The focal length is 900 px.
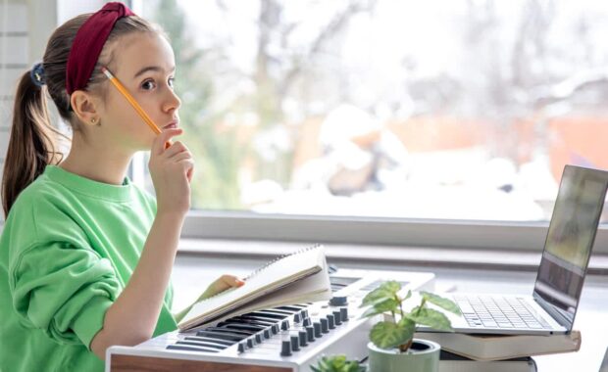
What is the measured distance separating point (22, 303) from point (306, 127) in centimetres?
117

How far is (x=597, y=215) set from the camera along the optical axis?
4.00 feet

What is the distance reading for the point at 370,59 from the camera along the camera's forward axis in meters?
2.23

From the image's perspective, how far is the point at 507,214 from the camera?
219cm

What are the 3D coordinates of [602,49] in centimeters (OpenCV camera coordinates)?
(69, -32, 209)

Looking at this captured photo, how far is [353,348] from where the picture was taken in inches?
45.5

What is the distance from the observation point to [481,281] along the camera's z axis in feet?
6.32

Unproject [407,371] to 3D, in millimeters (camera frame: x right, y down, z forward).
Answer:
(110, 198, 963)

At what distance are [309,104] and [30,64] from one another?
70cm

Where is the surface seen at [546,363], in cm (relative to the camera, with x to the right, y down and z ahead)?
(36, 27, 135)

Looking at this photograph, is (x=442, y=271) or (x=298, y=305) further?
(x=442, y=271)

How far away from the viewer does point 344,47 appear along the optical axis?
2244 mm

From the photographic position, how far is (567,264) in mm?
1311

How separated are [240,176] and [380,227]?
0.39 metres

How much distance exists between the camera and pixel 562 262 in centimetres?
133

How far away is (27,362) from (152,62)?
49cm

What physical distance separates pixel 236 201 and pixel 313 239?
234 mm

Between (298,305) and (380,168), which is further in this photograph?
(380,168)

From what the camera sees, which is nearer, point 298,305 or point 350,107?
point 298,305

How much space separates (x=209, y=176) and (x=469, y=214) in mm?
677

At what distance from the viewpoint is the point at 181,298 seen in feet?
5.94
